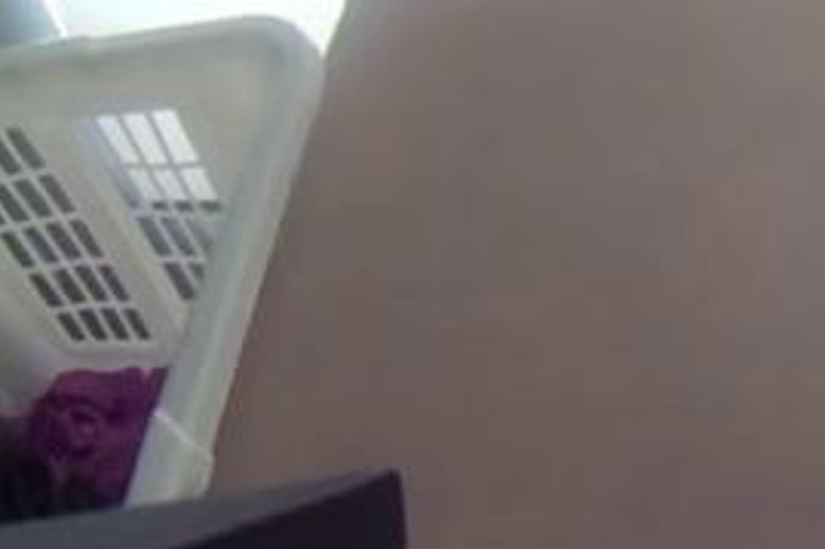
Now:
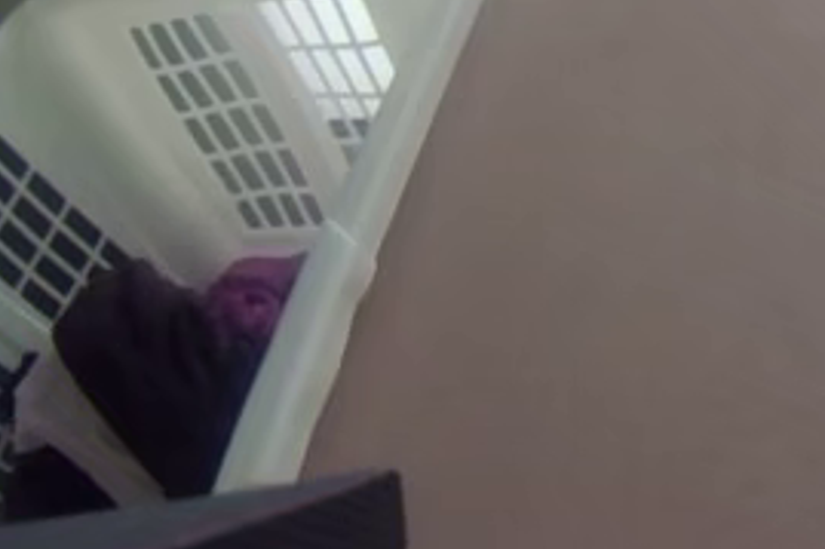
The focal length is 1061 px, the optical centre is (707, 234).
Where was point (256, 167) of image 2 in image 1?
[77, 282]
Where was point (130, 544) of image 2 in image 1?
on the gripper
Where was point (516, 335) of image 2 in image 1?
hidden
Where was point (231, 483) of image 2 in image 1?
out of view
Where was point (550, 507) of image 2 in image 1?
out of view
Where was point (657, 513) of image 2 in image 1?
out of view
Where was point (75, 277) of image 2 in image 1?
out of view
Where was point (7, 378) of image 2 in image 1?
out of view
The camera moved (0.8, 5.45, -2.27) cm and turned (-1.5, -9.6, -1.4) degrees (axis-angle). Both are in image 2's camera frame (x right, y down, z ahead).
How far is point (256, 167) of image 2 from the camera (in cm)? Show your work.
In image 1: (77, 282)
Lens distortion: too large to triangulate
Estimated depth ≈ 70.5 cm
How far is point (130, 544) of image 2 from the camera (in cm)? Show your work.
In image 1: it moves with the camera, so can't triangulate
Estimated depth ≈ 6.5 cm
